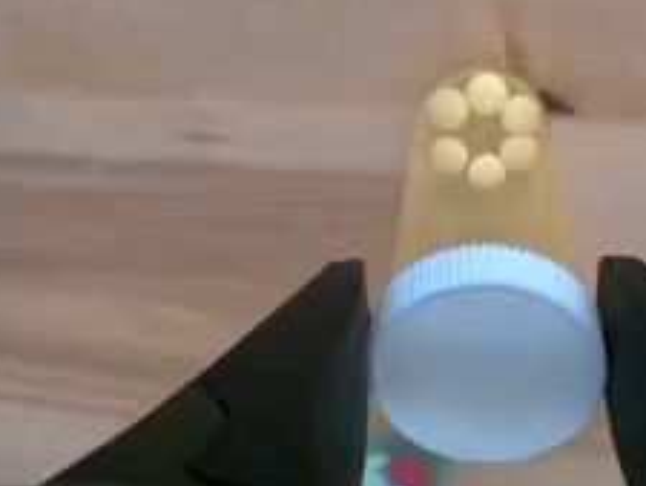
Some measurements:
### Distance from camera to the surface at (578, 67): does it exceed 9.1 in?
No

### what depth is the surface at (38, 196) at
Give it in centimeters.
Roughly 18.0 cm from the viewpoint.

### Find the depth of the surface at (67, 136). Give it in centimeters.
Around 17.2 cm.

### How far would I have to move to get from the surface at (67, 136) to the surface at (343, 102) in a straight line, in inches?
Around 2.0 in.

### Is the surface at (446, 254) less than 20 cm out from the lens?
Yes

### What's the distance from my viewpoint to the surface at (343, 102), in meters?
Estimated at 0.160 m.

